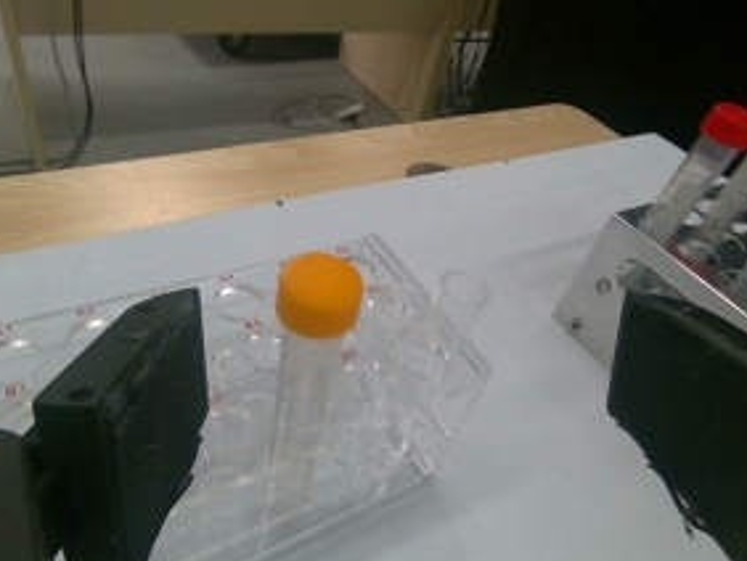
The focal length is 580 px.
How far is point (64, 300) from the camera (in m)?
0.280
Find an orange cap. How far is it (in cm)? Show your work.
Pixel: (319, 295)
Endpoints: (279, 296), (361, 296)
Size in the image = 361 − 279 = 82 px
Actual size ≈ 2.0 cm
Distance = focal length × actual size / size in the image = 580 × 2.0 / 82 = 14.1 cm
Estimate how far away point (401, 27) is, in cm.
168.6
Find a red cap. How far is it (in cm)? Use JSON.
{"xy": [735, 125], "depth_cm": 23.8}
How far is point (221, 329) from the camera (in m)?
0.191
